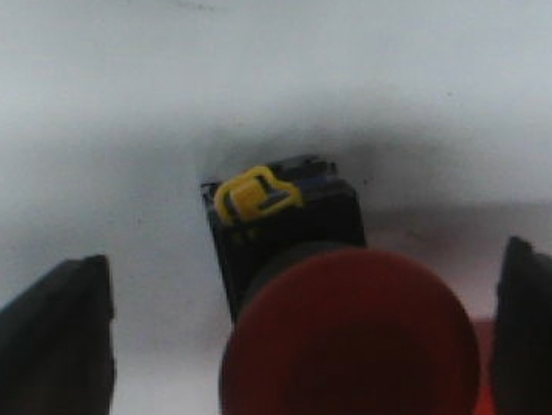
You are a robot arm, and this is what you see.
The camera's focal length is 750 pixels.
Comparing the point at column 390, row 33 with the point at column 236, row 244, the nearer to the camera is the point at column 236, row 244.
Straight-line distance, the point at column 390, row 33 to the point at column 210, row 372: 9.3 cm.
Measured from the camera, the point at column 210, row 372 is 19.0 cm away.
